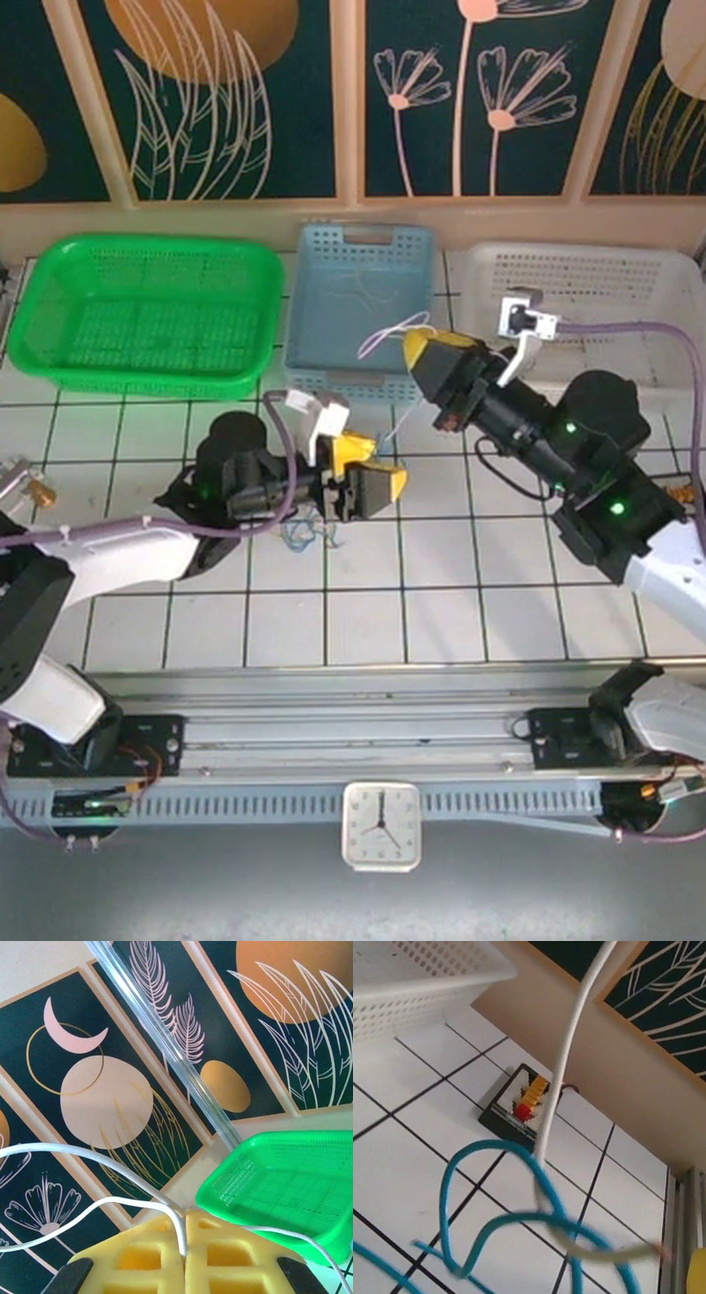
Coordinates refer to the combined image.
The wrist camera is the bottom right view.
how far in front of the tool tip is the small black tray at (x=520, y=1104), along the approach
35.0 centimeters
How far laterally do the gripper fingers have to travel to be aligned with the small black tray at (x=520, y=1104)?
0.7 centimeters to the right
